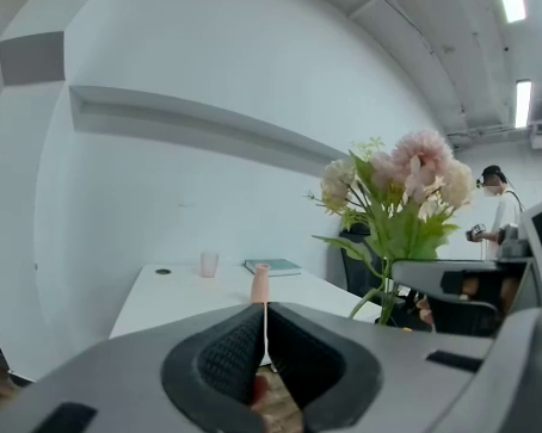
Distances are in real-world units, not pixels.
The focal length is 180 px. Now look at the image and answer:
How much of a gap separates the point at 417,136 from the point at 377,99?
5.710 feet

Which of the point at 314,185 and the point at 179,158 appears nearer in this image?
the point at 179,158

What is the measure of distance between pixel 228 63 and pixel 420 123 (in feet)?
8.408

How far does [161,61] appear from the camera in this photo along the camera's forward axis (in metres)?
0.553

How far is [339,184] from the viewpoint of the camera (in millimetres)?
185

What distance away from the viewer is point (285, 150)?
1.051m

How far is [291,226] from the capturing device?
1.091 meters

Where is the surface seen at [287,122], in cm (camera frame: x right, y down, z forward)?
(8.6, -48.7, 86.2)

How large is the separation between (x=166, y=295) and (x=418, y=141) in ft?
2.220

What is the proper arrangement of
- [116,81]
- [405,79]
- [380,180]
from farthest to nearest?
[405,79], [116,81], [380,180]

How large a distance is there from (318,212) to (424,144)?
3.541 ft

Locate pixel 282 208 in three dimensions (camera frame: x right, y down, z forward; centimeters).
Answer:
(6.7, -4.9, 105.3)

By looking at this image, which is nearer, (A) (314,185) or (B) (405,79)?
(A) (314,185)

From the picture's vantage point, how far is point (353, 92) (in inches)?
44.89

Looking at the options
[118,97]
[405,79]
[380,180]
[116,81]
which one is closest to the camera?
[380,180]

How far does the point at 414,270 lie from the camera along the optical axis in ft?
0.440

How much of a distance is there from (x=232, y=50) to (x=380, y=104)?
135.0 centimetres

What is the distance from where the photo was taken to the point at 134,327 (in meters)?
0.316

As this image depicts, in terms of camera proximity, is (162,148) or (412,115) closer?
(162,148)

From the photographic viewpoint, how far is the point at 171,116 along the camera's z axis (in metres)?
0.738

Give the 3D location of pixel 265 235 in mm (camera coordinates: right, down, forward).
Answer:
(-30, 108, 1009)

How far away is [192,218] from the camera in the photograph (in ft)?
2.696

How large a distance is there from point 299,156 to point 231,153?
440 mm
